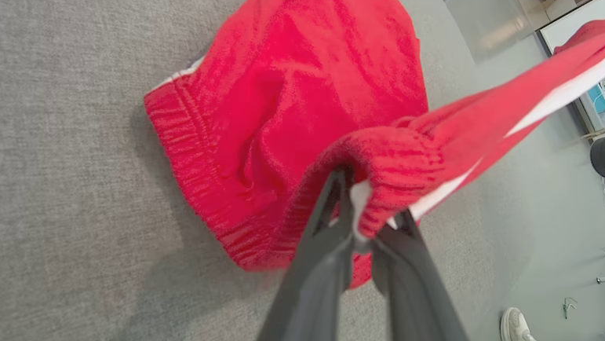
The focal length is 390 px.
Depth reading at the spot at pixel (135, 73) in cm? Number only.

16.2

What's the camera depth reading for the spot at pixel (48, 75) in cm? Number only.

14.1

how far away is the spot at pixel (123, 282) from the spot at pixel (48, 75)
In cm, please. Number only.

7.7

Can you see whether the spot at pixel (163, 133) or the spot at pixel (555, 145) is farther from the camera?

spot at pixel (555, 145)

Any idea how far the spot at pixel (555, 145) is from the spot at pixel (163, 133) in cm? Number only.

255.7

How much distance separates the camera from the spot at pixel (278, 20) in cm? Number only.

21.0

